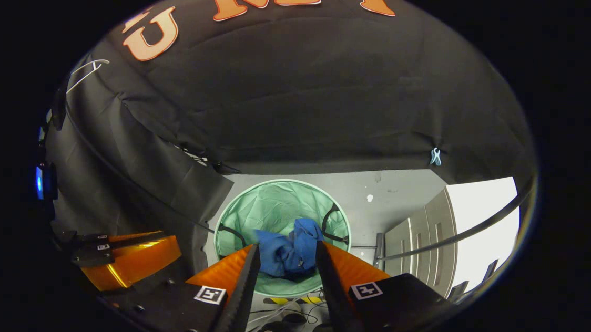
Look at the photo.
[INFO] the spot at pixel (327, 131) camera depth: 0.827 meters.
[INFO] Euclidean distance the spot at pixel (327, 131) to the spot at pixel (244, 53): 0.560 meters.
[INFO] distance from camera to the spot at pixel (419, 202): 0.868 meters.
[INFO] 3D dist the spot at pixel (197, 288) to the spot at pixel (199, 238): 0.983 meters.
[INFO] more distant: the spot at pixel (244, 53) or the spot at pixel (197, 288): The spot at pixel (244, 53).
[INFO] range to the spot at pixel (220, 143): 0.871 meters.
[INFO] excess range of the spot at pixel (199, 238) relative to the spot at pixel (185, 287): 0.741 meters.
[INFO] d(the spot at pixel (185, 287), the spot at pixel (220, 143)): 0.921 meters.
